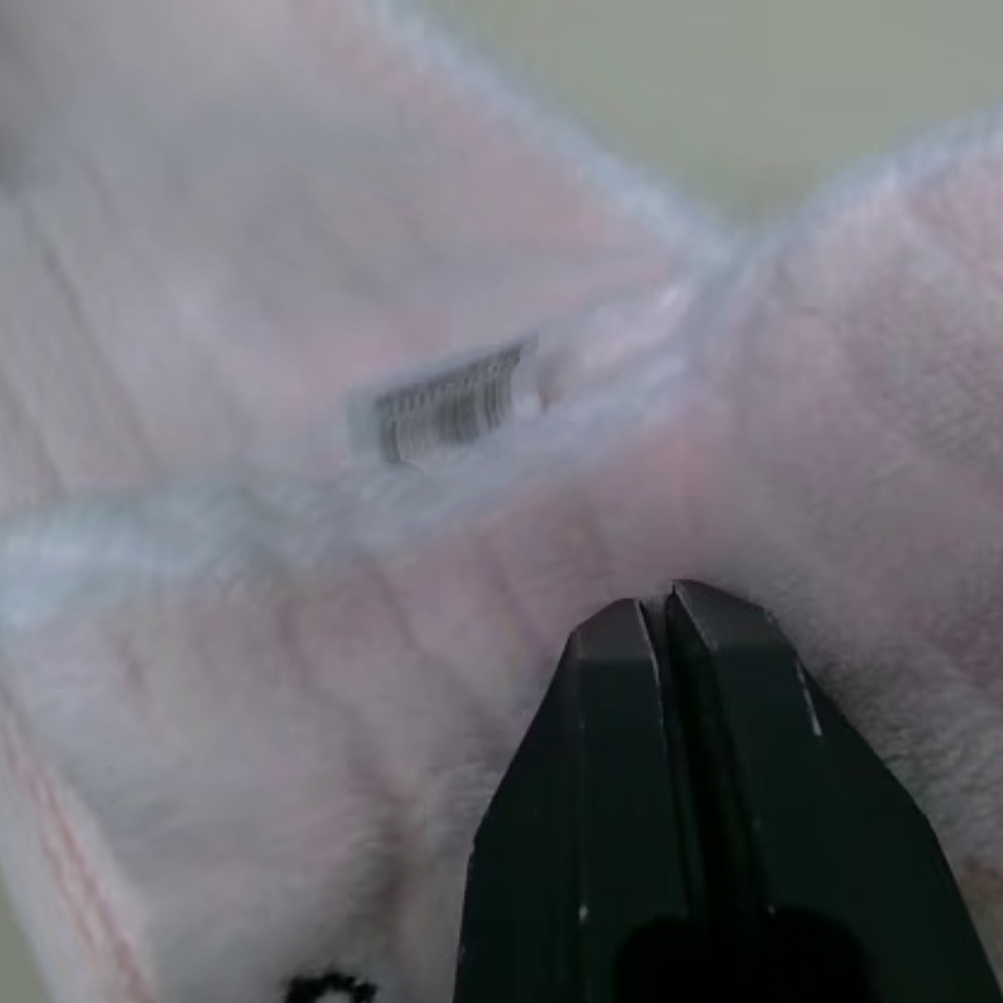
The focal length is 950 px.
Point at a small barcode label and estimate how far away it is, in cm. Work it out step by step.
Pixel: (451, 408)
Opposite edges: (370, 439), (513, 384)
Apparent span = sqrt((513 - 370)**2 + (439 - 384)**2) = 153 px
True span ~ 1.8 cm
Depth = focal length * true span / apparent span = 950 * 1.8 / 153 = 11.2 cm
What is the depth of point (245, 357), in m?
0.123
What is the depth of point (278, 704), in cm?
9.1
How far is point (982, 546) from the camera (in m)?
0.084
